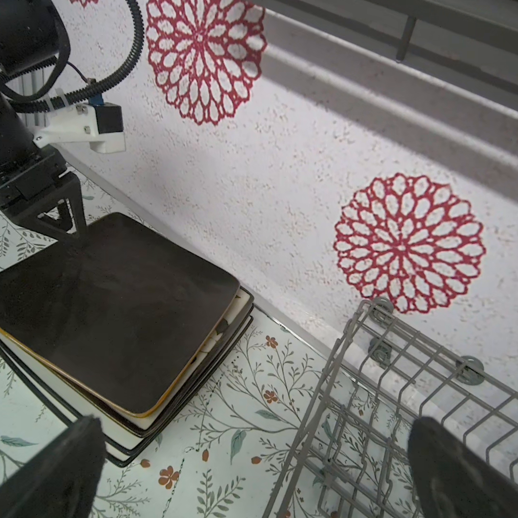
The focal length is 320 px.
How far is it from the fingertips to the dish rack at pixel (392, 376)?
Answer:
403mm
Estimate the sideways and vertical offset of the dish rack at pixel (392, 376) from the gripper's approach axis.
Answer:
right by 188mm / down by 250mm
